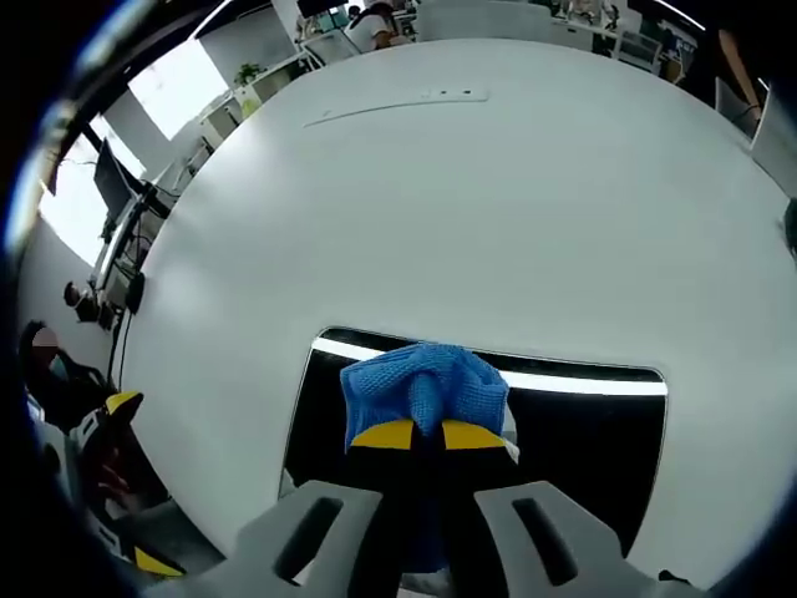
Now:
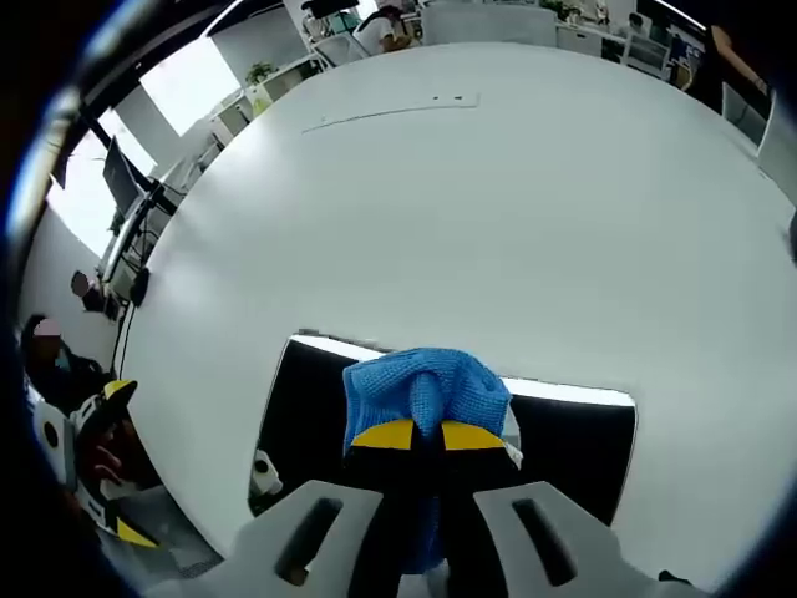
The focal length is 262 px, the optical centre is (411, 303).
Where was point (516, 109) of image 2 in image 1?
[521, 104]
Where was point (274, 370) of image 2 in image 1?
[299, 379]
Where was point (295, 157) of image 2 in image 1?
[296, 154]
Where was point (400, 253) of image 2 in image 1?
[426, 250]
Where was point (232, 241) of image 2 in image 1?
[233, 243]
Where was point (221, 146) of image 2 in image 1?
[210, 149]
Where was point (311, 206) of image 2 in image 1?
[321, 203]
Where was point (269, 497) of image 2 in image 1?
hidden
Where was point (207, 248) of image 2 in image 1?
[206, 252]
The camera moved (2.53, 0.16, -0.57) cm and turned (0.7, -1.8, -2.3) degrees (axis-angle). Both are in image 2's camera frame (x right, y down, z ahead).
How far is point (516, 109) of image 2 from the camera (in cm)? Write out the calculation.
In image 1: (521, 104)
Lens distortion: too large to triangulate
Depth by eye: about 24.6 cm
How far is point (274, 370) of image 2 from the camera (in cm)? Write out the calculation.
In image 1: (299, 379)
Lens distortion: too large to triangulate
Depth by eye: about 17.2 cm
